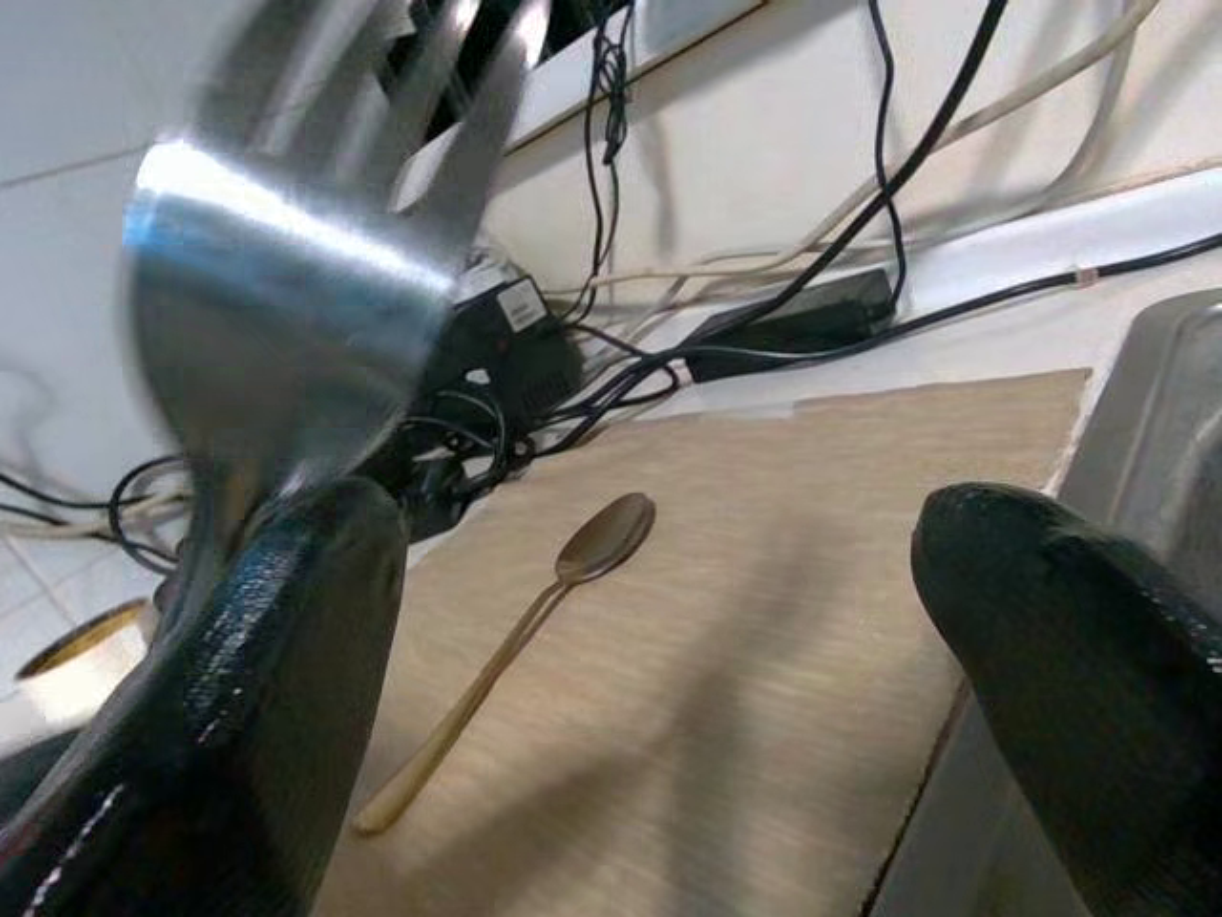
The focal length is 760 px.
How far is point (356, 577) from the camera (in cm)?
8.3
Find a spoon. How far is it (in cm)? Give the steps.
Location: (526, 639)
Opposite edges: (353, 825), (646, 495)
Apparent size = sqrt((646 - 353)^2 + (825 - 495)^2) = 441 px
True size: about 19.0 cm
Depth = focal length * true size / apparent size = 760 * 19.0 / 441 = 32.7 cm
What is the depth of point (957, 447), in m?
0.305
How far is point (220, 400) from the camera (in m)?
0.074
